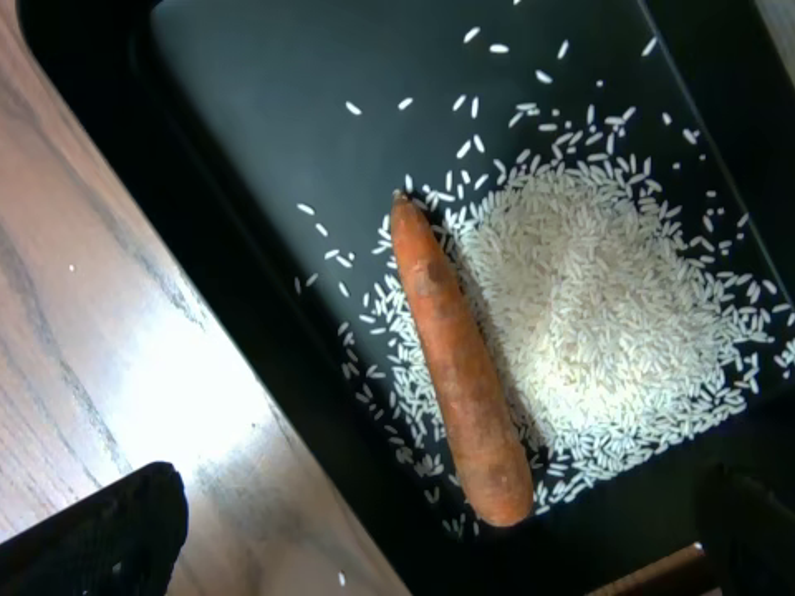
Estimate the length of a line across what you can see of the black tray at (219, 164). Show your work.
Real span ≈ 18.8 cm
Edges: (230, 332), (782, 69)
Span in the image = sqrt((782 - 230)^2 + (332 - 69)^2) = 611 px
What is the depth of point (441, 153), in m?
0.20
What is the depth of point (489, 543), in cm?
23.5
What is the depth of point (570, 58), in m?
0.19
